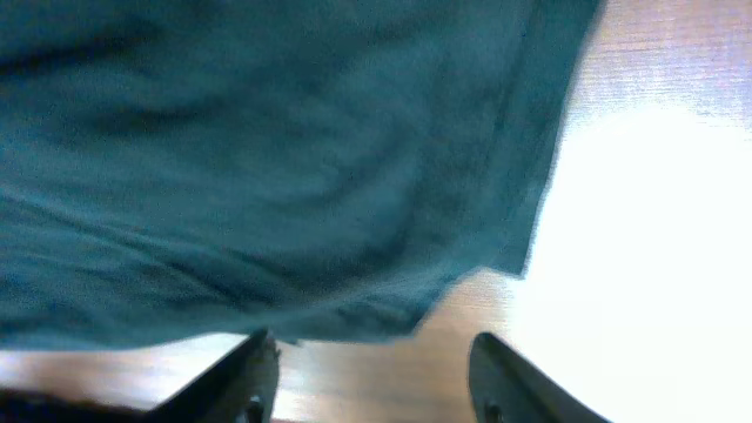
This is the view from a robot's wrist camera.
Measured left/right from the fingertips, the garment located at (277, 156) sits 5.1 cm left.
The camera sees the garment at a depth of 20.1 cm.
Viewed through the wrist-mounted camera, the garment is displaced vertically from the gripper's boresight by 1.3 cm up.
